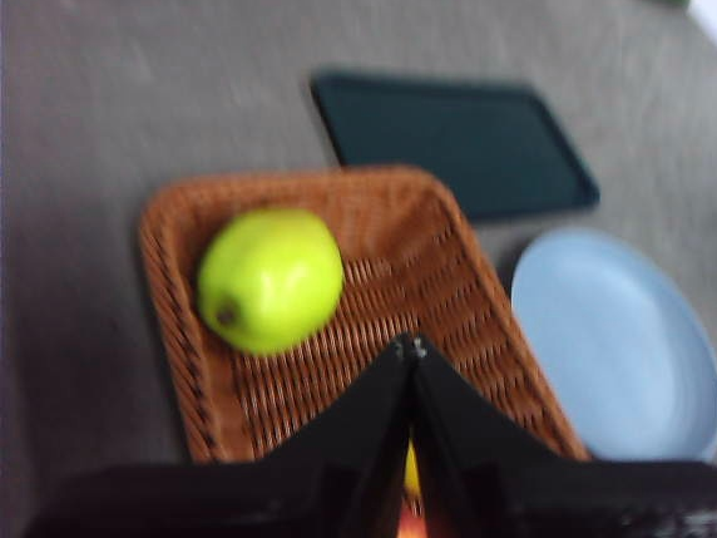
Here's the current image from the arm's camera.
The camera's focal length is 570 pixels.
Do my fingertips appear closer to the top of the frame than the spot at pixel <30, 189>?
No
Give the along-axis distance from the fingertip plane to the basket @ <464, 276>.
222mm
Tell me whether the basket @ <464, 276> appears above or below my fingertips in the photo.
Above
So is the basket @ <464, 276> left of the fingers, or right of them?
Right
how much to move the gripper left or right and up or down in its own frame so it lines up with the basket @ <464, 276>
Right 35mm; down 81mm
